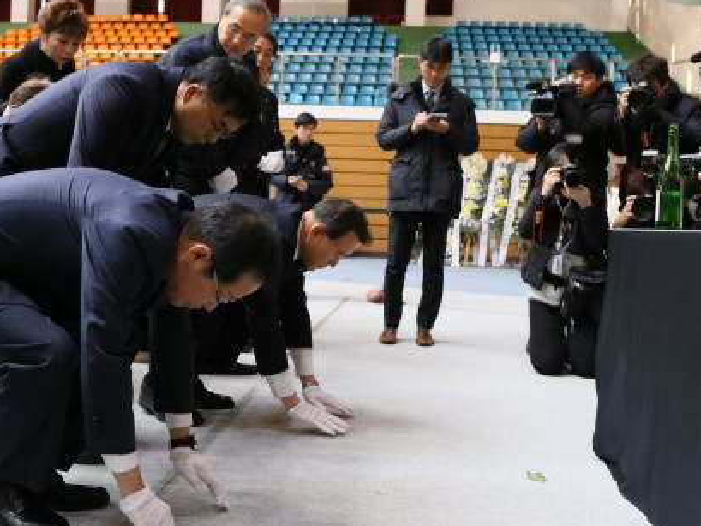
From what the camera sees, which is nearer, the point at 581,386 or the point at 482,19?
the point at 581,386

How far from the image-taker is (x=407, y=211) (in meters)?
3.80

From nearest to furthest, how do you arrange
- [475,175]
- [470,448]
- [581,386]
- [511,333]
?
1. [470,448]
2. [581,386]
3. [511,333]
4. [475,175]

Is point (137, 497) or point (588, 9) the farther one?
point (588, 9)

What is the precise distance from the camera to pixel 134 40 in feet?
45.4

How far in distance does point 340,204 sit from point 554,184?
1138 millimetres

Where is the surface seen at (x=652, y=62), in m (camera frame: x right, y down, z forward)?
(1.19, -0.79, 3.26)

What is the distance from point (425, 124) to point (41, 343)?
2532 mm

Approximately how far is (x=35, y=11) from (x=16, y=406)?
15884mm

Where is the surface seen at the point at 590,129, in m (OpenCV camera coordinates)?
(0.93, -0.52, 3.21)

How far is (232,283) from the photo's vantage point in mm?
1388

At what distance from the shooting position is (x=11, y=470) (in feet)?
4.77

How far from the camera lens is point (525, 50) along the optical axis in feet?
41.9

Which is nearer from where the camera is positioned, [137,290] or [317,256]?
[137,290]

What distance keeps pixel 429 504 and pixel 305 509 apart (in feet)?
0.89

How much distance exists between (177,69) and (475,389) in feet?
5.32

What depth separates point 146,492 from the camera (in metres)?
1.42

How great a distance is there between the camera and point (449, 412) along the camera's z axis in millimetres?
2633

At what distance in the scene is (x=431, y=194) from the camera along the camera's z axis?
148 inches

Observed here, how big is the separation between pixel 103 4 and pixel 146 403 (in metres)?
14.8

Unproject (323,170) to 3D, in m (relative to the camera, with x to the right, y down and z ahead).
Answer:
(-0.22, -0.74, 6.54)

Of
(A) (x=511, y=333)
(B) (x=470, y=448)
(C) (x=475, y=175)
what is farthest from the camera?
(C) (x=475, y=175)

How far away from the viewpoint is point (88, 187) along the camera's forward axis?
4.82ft
